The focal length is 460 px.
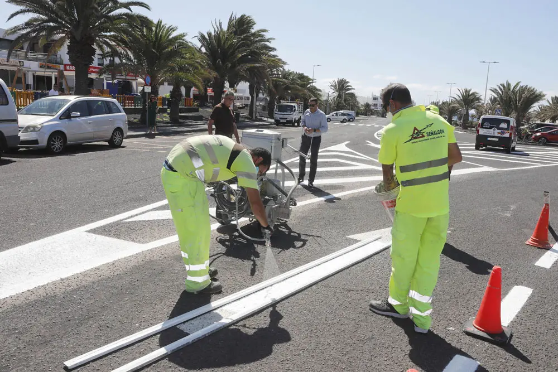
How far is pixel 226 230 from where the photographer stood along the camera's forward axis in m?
6.07

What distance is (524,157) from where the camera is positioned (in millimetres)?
20078

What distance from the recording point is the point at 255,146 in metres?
6.57

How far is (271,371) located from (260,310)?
851mm

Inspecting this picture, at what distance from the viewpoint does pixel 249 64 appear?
31.3 metres

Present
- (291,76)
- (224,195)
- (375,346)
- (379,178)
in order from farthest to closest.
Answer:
(291,76) > (379,178) > (224,195) > (375,346)

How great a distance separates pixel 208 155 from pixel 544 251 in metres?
4.70

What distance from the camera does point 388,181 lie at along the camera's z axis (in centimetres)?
369

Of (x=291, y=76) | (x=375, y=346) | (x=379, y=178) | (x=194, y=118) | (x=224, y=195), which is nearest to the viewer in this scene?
(x=375, y=346)

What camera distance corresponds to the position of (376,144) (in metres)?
21.8

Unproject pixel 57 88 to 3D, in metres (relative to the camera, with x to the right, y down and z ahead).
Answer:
(-10.22, -4.47, 21.11)

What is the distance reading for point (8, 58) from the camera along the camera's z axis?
837 inches

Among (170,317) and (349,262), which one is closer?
(170,317)

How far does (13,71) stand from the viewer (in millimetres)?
40438

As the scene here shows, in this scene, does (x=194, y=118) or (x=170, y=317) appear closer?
(x=170, y=317)

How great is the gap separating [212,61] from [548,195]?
27.9 m

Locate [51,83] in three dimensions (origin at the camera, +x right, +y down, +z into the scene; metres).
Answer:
(-22.32, -10.00, 44.88)

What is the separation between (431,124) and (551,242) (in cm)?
420

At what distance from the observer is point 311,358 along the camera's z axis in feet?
10.2

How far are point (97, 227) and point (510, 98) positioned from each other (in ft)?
146

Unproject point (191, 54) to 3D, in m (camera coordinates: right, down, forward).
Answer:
(-5.15, -7.68, 26.84)

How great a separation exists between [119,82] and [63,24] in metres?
21.7

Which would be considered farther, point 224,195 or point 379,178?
point 379,178
